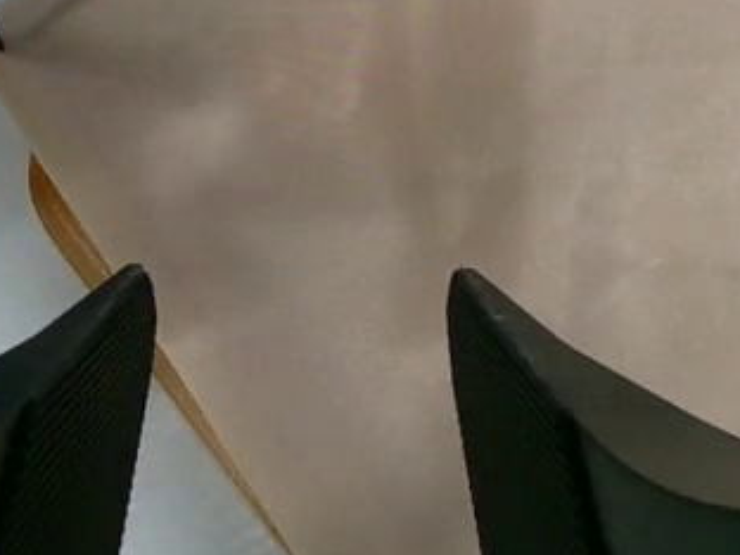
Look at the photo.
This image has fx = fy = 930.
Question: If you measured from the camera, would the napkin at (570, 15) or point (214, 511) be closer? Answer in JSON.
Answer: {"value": "point (214, 511)"}

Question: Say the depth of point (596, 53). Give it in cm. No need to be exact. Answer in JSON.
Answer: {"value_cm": 26}

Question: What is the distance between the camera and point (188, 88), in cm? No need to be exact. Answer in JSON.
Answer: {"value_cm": 25}

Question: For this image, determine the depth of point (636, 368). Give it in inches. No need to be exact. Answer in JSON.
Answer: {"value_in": 9}

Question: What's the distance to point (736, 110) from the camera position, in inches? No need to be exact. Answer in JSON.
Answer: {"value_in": 10}

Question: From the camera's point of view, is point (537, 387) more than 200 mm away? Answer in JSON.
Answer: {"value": false}

